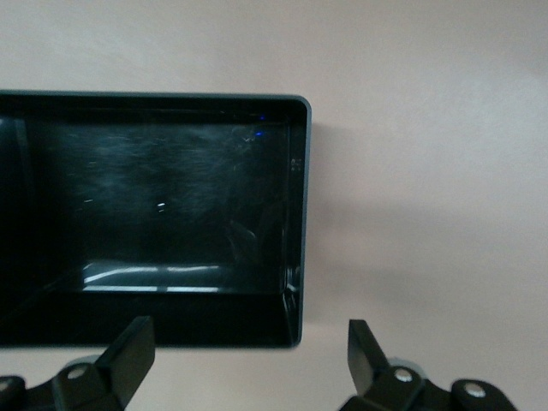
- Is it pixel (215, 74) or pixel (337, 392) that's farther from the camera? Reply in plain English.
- Checking pixel (215, 74) against pixel (337, 392), the farther from the camera turns out to be pixel (337, 392).
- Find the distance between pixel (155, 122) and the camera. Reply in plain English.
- Relative to the camera, pixel (155, 122) sits at a depth of 37.6 cm.
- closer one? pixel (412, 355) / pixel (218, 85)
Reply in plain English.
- Measured from the camera, the closer of pixel (412, 355) and pixel (218, 85) is pixel (218, 85).
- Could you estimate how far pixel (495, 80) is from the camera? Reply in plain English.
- Pixel (495, 80) has a depth from the camera of 37.7 cm.
